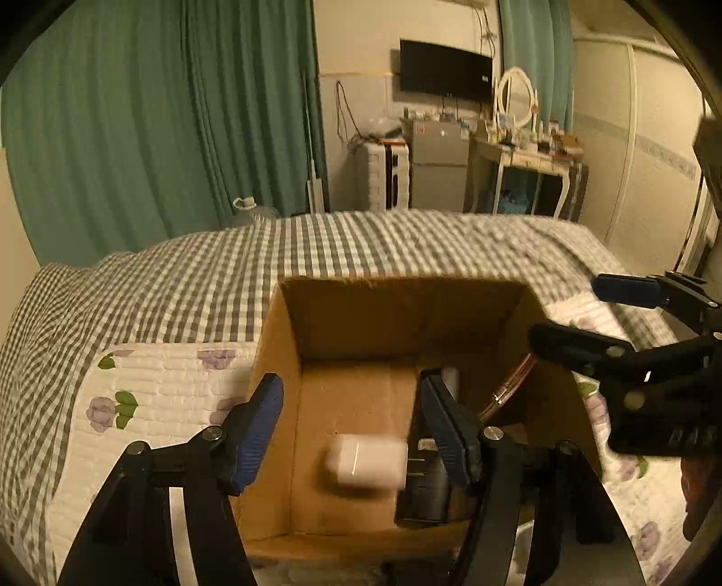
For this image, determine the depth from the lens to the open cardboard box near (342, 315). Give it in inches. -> 9.5 inches
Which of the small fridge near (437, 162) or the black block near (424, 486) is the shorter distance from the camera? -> The black block
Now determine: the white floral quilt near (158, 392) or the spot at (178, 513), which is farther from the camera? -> The white floral quilt near (158, 392)
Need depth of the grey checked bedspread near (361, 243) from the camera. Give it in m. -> 0.406 metres
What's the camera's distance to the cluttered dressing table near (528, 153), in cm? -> 142.7 centimetres
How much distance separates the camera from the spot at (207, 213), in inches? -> 70.7 inches
